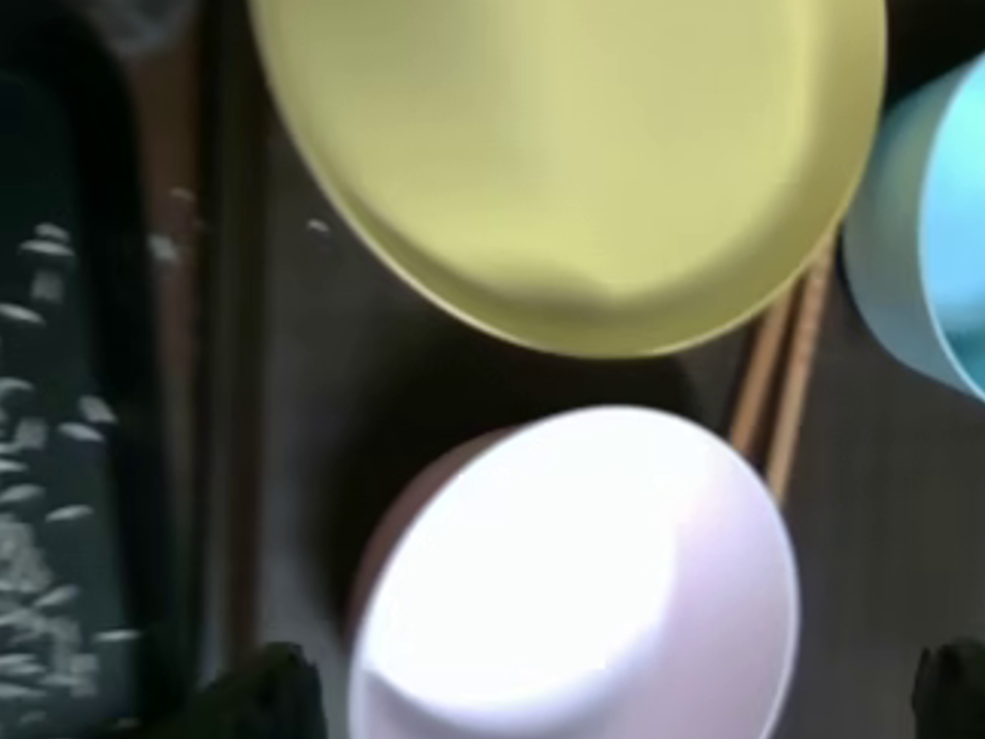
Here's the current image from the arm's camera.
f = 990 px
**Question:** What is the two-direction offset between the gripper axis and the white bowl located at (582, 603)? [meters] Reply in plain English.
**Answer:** In the end effector's frame, pointing the fingers straight at the white bowl located at (582, 603) calls for a shift of 0.008 metres left and 0.117 metres down.

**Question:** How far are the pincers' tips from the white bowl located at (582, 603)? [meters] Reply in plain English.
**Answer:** The white bowl located at (582, 603) sits 0.188 metres from the gripper's fingertips.

